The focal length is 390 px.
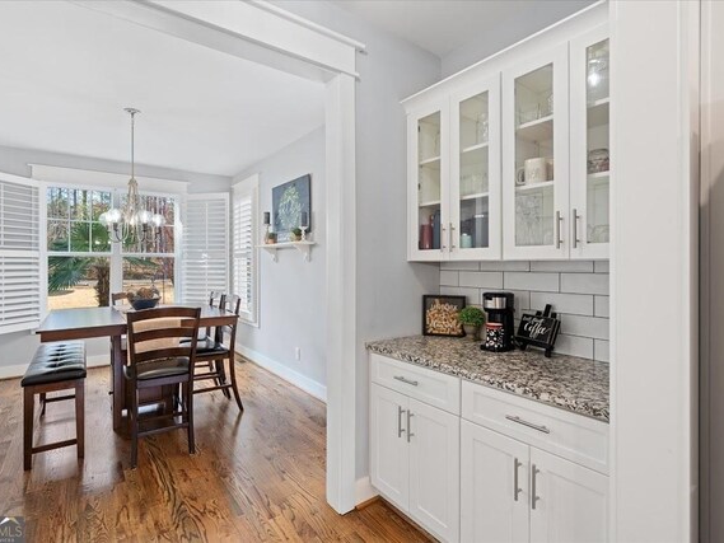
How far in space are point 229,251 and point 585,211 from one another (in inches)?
192

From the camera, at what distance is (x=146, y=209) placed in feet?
17.5

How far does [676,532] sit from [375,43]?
237 cm

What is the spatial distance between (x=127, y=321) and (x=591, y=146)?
266 cm

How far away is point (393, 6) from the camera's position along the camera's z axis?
2.07 metres

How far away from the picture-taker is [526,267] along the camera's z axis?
6.91 feet

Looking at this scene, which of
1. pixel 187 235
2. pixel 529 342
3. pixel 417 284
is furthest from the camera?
pixel 187 235

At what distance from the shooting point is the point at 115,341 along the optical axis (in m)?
2.99

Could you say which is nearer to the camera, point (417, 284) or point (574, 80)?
point (574, 80)

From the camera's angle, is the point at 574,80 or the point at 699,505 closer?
the point at 699,505

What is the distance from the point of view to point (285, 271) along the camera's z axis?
4.38 meters

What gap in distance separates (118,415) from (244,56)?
2.82 metres

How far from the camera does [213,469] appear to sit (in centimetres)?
248

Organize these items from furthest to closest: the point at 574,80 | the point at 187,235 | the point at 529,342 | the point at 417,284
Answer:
the point at 187,235
the point at 417,284
the point at 529,342
the point at 574,80

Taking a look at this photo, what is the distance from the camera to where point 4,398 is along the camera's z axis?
3701 mm

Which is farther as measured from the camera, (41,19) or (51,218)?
(51,218)

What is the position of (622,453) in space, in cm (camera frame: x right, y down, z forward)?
(69, 48, 107)

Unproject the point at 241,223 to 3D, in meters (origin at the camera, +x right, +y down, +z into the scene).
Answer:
(-1.68, -0.67, 5.43)

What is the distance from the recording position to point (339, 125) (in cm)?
204

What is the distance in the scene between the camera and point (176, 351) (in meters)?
2.64

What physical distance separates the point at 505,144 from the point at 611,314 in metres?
1.04

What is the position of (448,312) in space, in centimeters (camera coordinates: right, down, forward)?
(51, 24, 234)

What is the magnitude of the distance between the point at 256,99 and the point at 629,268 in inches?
117
